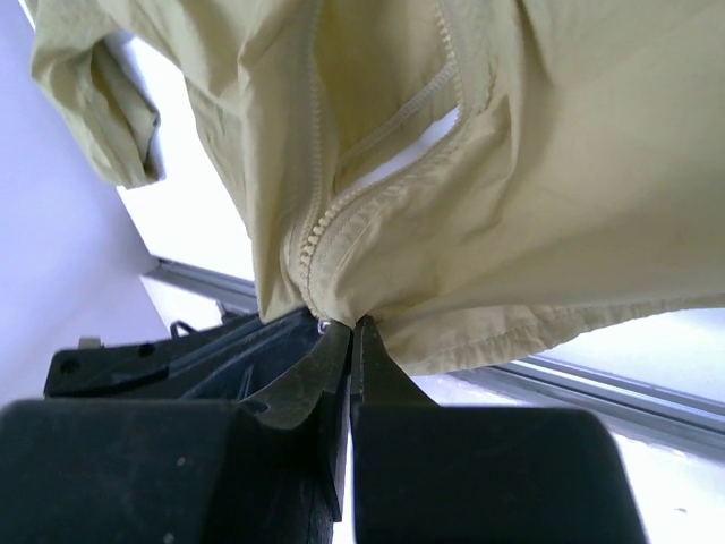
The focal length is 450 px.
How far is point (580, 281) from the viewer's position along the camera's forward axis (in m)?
0.19

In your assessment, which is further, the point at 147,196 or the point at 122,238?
the point at 122,238

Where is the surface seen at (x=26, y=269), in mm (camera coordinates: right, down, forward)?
(-403, 1, 512)

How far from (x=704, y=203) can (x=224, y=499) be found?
0.643ft

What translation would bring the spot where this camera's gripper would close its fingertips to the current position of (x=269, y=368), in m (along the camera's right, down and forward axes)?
(-0.037, 0.023, 0.035)

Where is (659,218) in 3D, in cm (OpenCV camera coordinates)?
(11.5, -2.0, 17.6)

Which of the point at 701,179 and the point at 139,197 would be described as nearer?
the point at 701,179

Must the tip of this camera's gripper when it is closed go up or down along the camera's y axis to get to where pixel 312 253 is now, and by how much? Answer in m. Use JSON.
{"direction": "up", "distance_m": 0.025}

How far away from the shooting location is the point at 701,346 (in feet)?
0.67

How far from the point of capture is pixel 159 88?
36.2 centimetres

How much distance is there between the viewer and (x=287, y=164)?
18.1 centimetres

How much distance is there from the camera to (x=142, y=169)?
0.41m

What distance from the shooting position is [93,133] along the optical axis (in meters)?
0.36

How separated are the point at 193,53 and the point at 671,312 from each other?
281mm

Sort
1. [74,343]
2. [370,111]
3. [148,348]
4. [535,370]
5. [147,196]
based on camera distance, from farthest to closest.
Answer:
[74,343] > [147,196] > [535,370] > [370,111] > [148,348]

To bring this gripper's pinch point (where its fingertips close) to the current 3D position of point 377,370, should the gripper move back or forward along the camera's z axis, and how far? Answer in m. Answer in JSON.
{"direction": "back", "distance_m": 0.054}

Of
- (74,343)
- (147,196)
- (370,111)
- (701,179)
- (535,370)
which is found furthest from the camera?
(74,343)

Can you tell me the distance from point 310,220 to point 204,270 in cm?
35.9

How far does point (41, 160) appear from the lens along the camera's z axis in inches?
19.81

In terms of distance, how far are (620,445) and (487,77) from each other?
218 millimetres

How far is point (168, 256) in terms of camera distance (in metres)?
0.53

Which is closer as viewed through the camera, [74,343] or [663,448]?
[663,448]

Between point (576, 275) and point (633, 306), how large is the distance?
0.03 metres

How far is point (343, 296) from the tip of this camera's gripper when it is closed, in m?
0.01

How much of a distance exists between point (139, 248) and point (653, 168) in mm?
607

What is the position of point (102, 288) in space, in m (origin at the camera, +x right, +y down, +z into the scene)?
(-0.354, 0.026, 0.578)

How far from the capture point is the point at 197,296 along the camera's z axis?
0.51m
